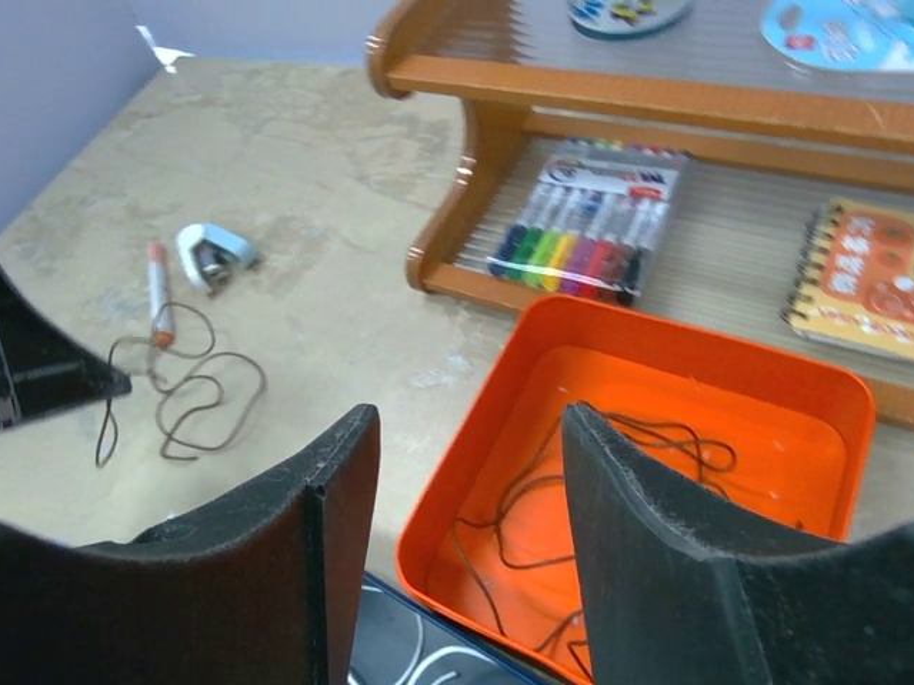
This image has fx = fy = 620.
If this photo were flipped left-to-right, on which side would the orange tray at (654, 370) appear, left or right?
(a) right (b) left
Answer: (b)
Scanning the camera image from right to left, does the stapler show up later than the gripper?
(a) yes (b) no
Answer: (a)
